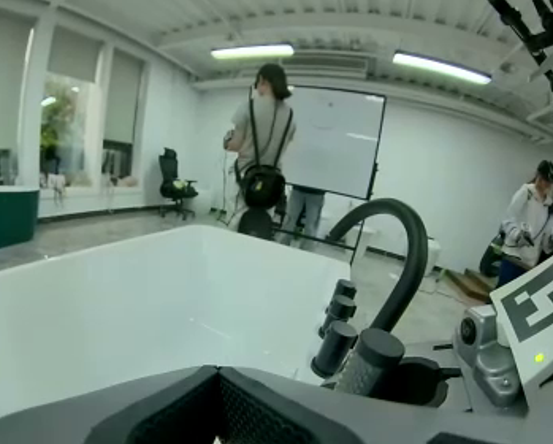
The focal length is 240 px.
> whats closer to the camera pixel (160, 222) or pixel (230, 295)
pixel (230, 295)
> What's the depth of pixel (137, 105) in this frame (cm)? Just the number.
330
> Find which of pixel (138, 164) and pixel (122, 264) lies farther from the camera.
pixel (138, 164)
